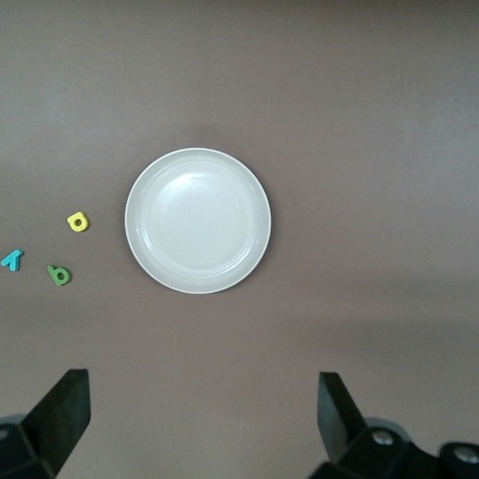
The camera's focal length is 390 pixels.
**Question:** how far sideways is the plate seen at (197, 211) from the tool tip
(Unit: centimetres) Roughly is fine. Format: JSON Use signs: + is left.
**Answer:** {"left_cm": 3}

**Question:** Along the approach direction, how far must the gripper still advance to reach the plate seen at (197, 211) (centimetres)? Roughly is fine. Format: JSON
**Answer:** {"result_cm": 39}

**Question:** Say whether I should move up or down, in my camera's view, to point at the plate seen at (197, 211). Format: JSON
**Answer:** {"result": "up"}

